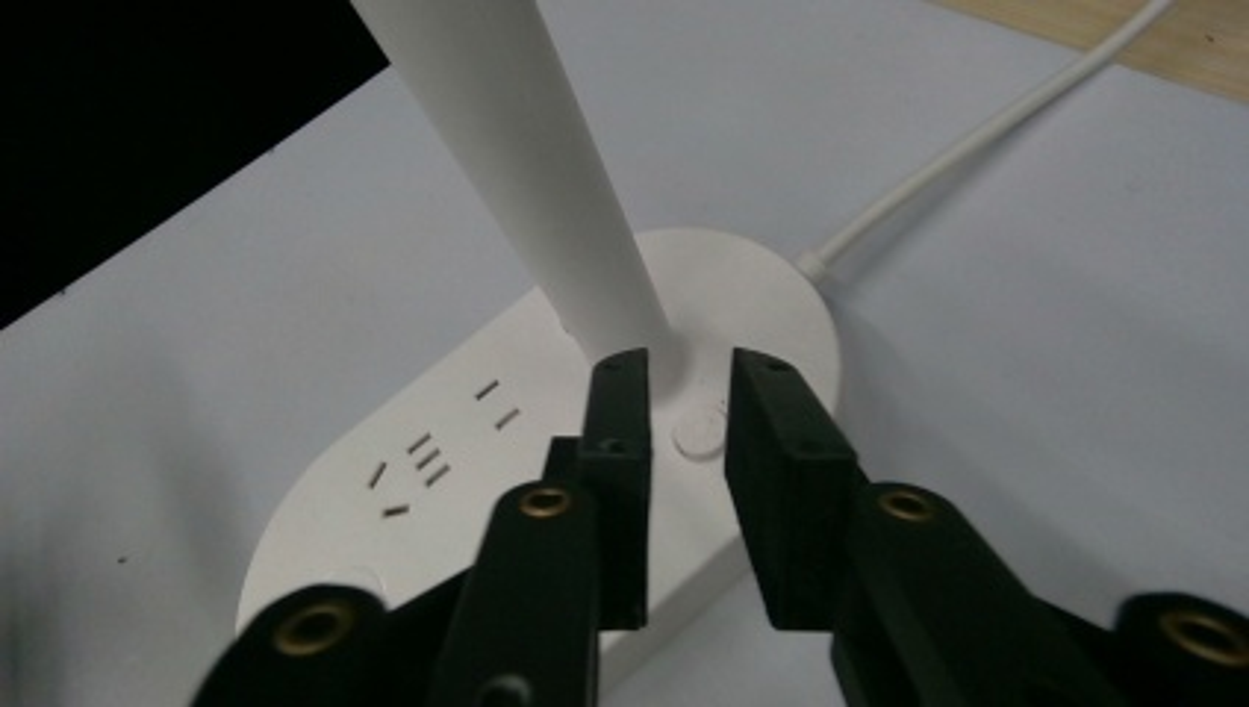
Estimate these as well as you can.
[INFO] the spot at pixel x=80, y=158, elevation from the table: 22 mm.
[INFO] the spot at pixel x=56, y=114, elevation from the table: 43 mm.
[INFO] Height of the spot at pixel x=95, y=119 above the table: 32 mm.
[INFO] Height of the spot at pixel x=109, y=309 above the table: 0 mm.
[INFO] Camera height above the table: 174 mm.
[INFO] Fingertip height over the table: 75 mm.
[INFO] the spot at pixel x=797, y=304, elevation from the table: 30 mm.
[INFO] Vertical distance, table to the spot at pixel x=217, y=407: 0 mm.
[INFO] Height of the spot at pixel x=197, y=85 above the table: 18 mm.
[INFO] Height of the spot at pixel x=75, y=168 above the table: 20 mm.
